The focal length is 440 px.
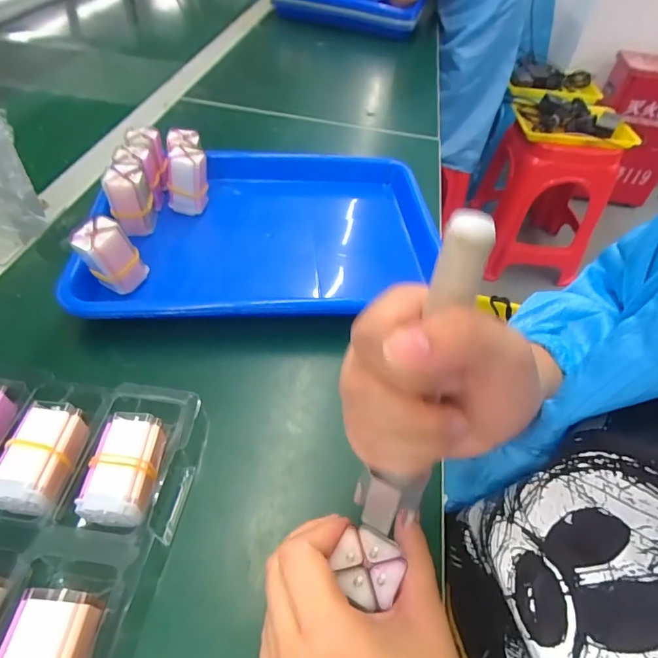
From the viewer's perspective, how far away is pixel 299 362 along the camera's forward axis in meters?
0.358

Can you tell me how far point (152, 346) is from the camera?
0.356 meters

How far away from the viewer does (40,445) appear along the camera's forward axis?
0.262 m

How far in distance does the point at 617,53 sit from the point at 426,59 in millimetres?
1088

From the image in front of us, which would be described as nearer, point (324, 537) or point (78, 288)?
point (324, 537)

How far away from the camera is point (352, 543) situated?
8.76 inches

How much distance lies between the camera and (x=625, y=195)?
72.33 inches

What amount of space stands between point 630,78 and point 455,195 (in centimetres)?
87.3

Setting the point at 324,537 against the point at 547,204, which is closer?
the point at 324,537

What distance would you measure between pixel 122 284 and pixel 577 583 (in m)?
0.359

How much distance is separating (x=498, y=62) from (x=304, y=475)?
4.174 ft

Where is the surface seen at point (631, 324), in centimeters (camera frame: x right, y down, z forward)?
(11.9, -0.2, 17.4)

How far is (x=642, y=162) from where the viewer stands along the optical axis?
5.708ft

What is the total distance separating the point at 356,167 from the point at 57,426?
1.322 ft

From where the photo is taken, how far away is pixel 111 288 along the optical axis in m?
0.376

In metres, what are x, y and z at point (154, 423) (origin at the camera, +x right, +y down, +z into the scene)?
(-0.110, 0.059, 0.279)

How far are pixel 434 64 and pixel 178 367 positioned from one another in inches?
40.71

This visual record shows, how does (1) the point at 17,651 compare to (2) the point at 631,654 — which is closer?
(2) the point at 631,654

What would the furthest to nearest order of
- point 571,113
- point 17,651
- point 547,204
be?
point 547,204
point 571,113
point 17,651

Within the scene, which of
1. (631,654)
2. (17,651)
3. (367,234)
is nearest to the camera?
(631,654)

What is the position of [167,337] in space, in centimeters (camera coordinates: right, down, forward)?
(-13.2, 0.7, 36.1)

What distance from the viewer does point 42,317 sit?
1.217ft

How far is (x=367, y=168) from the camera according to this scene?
1.708 ft
